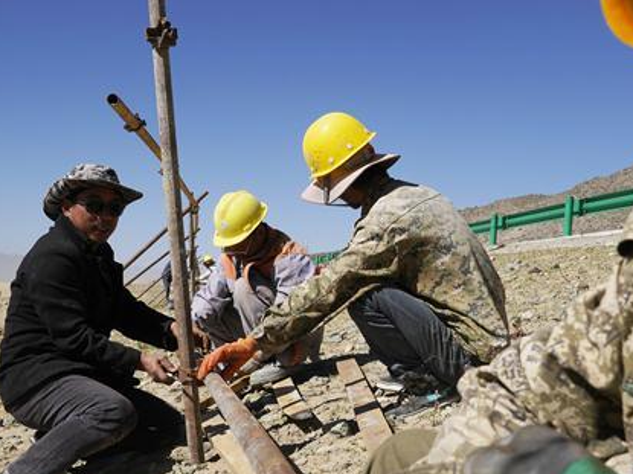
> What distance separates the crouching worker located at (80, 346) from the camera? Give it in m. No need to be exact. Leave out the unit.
2.6
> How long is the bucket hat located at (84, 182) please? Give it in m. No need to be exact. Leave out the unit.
0.3
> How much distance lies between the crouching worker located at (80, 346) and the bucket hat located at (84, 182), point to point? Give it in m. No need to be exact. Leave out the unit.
0.5
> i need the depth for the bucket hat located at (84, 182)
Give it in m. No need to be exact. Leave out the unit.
2.7
